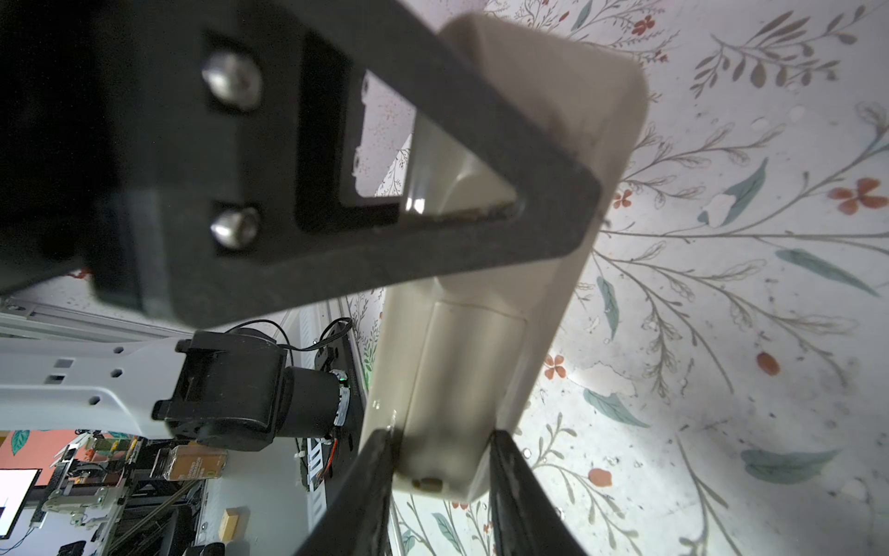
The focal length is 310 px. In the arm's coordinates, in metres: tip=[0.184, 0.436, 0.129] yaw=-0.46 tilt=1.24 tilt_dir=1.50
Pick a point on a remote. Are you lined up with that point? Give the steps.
Remote: pixel (586, 96)
Where the gripper would land, going straight down: (437, 447)
Gap right in the picture ≈ 0.074 m
Gap up in the picture ≈ 0.048 m
Picture right, in the arm's axes = (cos(yaw), sin(yaw)) = (cos(-0.46), sin(-0.46)) = (0.896, -0.444)
Picture up, in the arm's axes = (-sin(yaw), cos(yaw)) = (0.444, 0.896)
Move = gap right · picture right + gap up · picture up = 0.074 · (0.896, -0.444) + 0.048 · (0.444, 0.896) = (0.088, 0.010) m
Goal = tip + move = (0.184, 0.436) + (0.088, 0.010) = (0.272, 0.446) m
Distance to move = √(0.088² + 0.010²) = 0.089 m
Lined up (within 0.02 m)? 0.089 ≥ 0.02, so no
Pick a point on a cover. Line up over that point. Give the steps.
Cover: pixel (461, 376)
Where the gripper would land, going straight down: (437, 447)
Gap right in the picture ≈ 0.022 m
Gap up in the picture ≈ 0.012 m
Picture right, in the arm's axes = (cos(yaw), sin(yaw)) = (cos(-0.46), sin(-0.46)) = (0.896, -0.444)
Picture up, in the arm's axes = (-sin(yaw), cos(yaw)) = (0.444, 0.896)
Move = gap right · picture right + gap up · picture up = 0.022 · (0.896, -0.444) + 0.012 · (0.444, 0.896) = (0.025, 0.001) m
Goal = tip + move = (0.184, 0.436) + (0.025, 0.001) = (0.209, 0.437) m
Distance to move = √(0.025² + 0.001²) = 0.025 m
Lined up before moving (within 0.02 m)? 0.025 ≥ 0.02, so no
